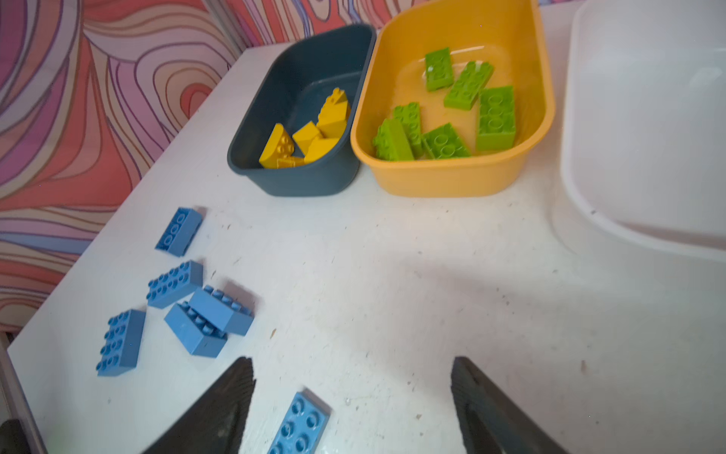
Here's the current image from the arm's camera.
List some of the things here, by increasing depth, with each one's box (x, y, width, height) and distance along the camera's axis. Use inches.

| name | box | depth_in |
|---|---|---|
| blue toy brick | [268, 392, 61, 62] | 7.8 |
| green toy brick | [476, 86, 40, 66] | 9.7 |
| blue toy brick | [164, 302, 63, 56] | 9.7 |
| blue toy brick | [189, 285, 64, 51] | 9.7 |
| green toy brick | [373, 118, 41, 43] | 10.1 |
| green toy brick | [423, 123, 48, 36] | 10.5 |
| blue toy brick | [96, 309, 50, 67] | 11.4 |
| green toy brick | [444, 61, 49, 49] | 11.5 |
| green toy brick | [393, 102, 31, 56] | 11.6 |
| yellow plastic bin | [351, 0, 204, 197] | 11.7 |
| blue toy brick | [146, 261, 57, 47] | 11.8 |
| yellow toy brick | [304, 138, 35, 26] | 12.1 |
| yellow toy brick | [276, 156, 30, 13] | 12.7 |
| yellow toy brick | [317, 101, 33, 37] | 12.8 |
| green toy brick | [425, 47, 29, 45] | 12.8 |
| yellow toy brick | [293, 121, 30, 34] | 12.9 |
| yellow toy brick | [259, 123, 35, 46] | 13.6 |
| blue toy brick | [155, 208, 47, 49] | 13.7 |
| yellow toy brick | [323, 88, 24, 19] | 13.7 |
| dark blue plastic bin | [228, 25, 148, 171] | 16.4 |

